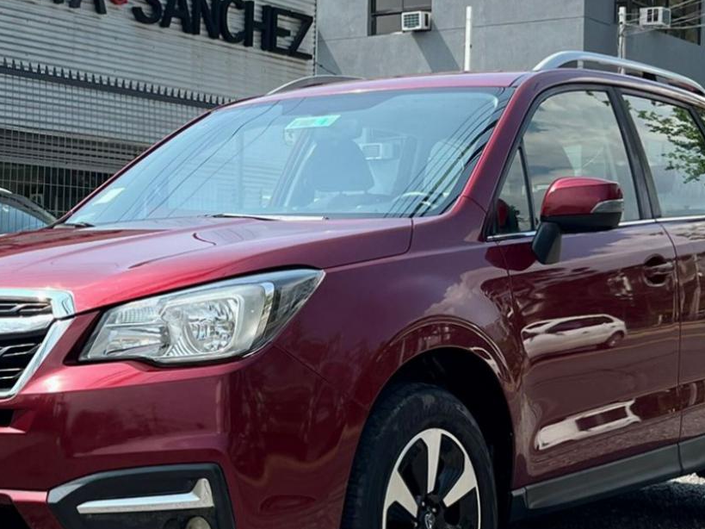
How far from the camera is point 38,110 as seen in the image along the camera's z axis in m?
10.4

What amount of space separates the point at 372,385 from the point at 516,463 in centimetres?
82

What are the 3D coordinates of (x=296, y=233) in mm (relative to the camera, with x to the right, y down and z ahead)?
(-154, -84, 4024)

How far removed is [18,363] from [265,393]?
2.05 ft

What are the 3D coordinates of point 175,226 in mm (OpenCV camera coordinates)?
(-542, -117, 4471)

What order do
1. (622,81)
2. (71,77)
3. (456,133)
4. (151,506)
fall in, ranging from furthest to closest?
(71,77)
(622,81)
(456,133)
(151,506)

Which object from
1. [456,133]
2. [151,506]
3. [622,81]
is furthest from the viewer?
[622,81]

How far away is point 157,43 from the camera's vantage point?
24303 mm

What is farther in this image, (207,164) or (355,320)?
(207,164)

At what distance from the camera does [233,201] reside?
15.9ft

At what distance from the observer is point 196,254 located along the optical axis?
150 inches

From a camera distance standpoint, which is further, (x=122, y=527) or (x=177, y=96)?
(x=177, y=96)

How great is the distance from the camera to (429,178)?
4604 millimetres

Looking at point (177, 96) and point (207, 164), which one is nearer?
point (207, 164)

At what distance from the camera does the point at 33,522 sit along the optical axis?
139 inches

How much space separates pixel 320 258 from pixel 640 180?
2.08 metres

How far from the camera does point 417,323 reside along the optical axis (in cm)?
399

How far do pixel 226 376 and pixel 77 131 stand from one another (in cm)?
735

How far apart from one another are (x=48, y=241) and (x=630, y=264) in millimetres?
2014

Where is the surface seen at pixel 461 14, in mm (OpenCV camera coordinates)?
(2649, -6068, 35653)

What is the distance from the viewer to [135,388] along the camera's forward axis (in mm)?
3499

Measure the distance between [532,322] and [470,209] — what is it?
40 centimetres

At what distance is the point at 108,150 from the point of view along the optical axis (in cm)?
1035
